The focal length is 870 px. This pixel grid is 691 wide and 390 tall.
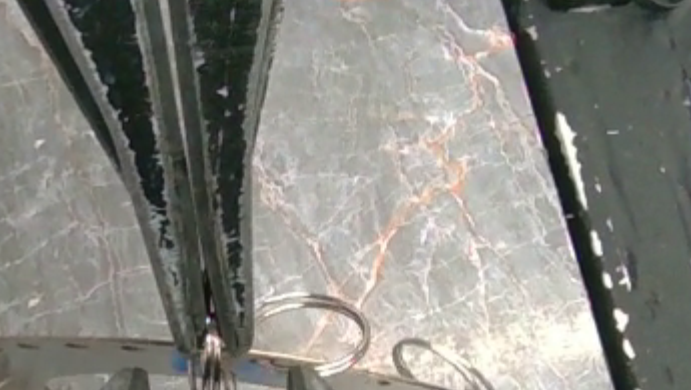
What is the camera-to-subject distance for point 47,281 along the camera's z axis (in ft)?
1.129

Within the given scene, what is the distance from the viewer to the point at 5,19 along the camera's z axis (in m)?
0.393

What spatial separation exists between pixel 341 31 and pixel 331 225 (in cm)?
9.6

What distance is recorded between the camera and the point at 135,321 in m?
0.342

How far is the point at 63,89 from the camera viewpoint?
38.1 cm

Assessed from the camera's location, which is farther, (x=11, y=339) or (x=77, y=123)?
(x=77, y=123)

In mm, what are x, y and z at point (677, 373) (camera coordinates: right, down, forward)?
(130, 71, 358)

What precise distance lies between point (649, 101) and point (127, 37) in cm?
34.1

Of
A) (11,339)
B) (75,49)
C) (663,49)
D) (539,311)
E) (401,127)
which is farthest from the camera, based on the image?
(663,49)

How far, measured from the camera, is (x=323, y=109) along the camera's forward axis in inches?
15.37

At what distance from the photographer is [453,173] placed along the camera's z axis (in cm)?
38.4

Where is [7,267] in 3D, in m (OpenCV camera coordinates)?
(-0.141, 0.029, 0.345)

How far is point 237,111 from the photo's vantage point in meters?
0.113

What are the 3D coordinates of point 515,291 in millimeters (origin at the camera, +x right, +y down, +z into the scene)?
(68, 40, 365)

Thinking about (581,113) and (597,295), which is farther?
(581,113)

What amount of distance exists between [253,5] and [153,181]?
2.6 centimetres

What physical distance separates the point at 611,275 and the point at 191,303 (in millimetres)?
281

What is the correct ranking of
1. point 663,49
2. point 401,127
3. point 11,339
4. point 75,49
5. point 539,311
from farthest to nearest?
point 663,49 > point 401,127 > point 539,311 > point 11,339 > point 75,49

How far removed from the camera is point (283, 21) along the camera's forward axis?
1.337 feet

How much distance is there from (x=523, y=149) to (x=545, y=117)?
0.069ft

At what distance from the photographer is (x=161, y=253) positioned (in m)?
0.119

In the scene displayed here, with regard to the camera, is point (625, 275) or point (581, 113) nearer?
point (625, 275)
